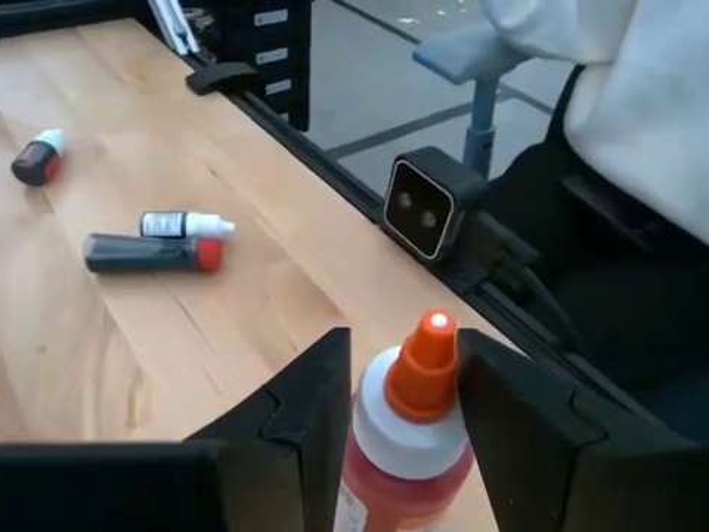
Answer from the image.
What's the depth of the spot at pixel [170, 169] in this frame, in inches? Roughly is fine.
It's about 13 in away.
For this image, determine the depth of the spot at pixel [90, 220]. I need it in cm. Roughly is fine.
28 cm, roughly.
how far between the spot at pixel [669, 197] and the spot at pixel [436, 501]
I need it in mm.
About 583 mm.
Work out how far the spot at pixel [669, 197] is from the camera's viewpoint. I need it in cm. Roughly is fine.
About 56 cm from the camera.
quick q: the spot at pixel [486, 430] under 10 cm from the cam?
Yes
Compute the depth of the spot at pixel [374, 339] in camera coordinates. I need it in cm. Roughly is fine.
Estimated at 24 cm.
